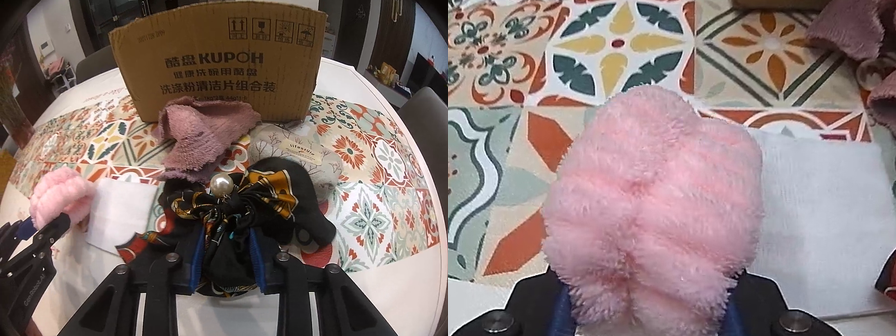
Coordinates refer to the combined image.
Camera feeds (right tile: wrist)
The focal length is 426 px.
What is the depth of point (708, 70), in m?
0.230
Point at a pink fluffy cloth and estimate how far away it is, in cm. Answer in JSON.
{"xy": [650, 211], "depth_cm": 9.7}
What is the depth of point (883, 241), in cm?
15.8
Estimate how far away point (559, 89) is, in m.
0.233
